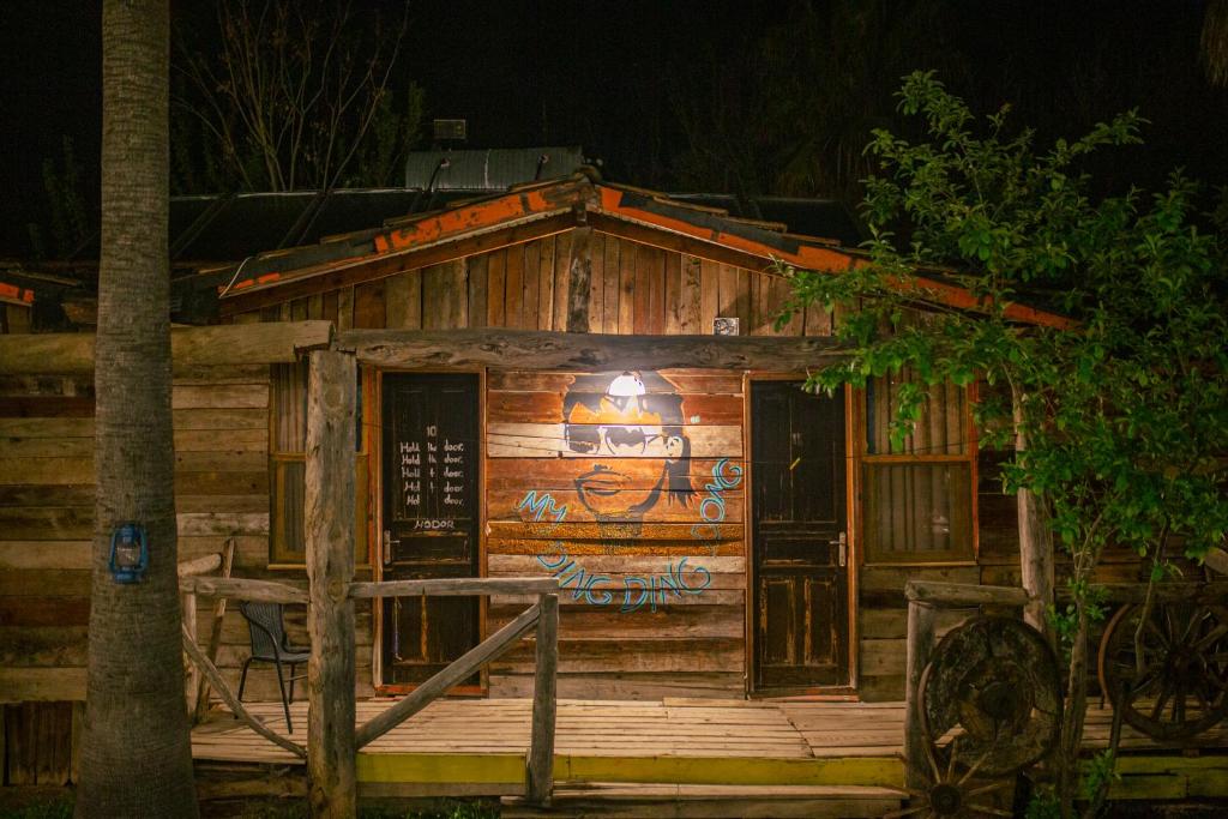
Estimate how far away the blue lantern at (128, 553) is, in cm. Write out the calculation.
Edges: (128, 521), (128, 584)
Physical size ≈ 34.7 cm
Size in pixels = 584 − 521 = 63 px
Focal length ≈ 870 px
Distance = focal length × physical size ÷ size in pixels = 870 × 34.7 ÷ 63 = 479.2 cm
